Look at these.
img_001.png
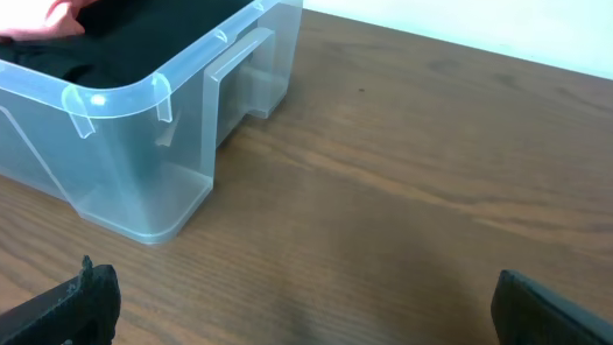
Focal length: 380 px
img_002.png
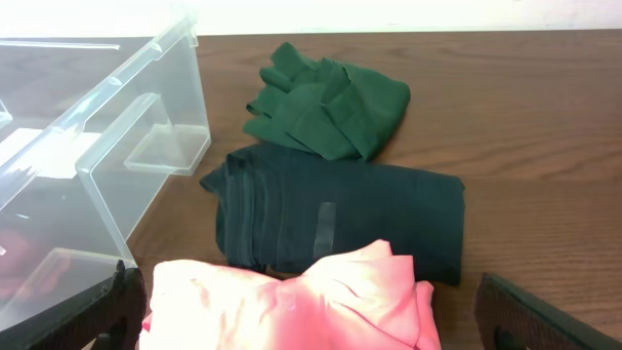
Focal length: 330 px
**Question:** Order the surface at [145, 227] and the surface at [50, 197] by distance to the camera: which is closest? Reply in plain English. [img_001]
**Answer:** The surface at [145, 227] and the surface at [50, 197] differ in depth, and the closer of them is the surface at [145, 227].

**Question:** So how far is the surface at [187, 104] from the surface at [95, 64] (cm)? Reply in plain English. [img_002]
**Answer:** Between the surface at [187, 104] and the surface at [95, 64], the distance is 10.2 centimeters.

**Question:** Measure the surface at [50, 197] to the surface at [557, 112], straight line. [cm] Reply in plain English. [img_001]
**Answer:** Measured in 3D, the distance from the surface at [50, 197] to the surface at [557, 112] is 51.8 centimeters.

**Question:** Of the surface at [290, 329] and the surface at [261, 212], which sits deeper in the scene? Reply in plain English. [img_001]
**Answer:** Given the surface at [290, 329] and the surface at [261, 212], the farther one from the lens is the surface at [261, 212].

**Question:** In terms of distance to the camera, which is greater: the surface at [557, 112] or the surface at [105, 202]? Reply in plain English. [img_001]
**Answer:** Of the surface at [557, 112] and the surface at [105, 202], the more distant from the viewpoint is the surface at [557, 112].

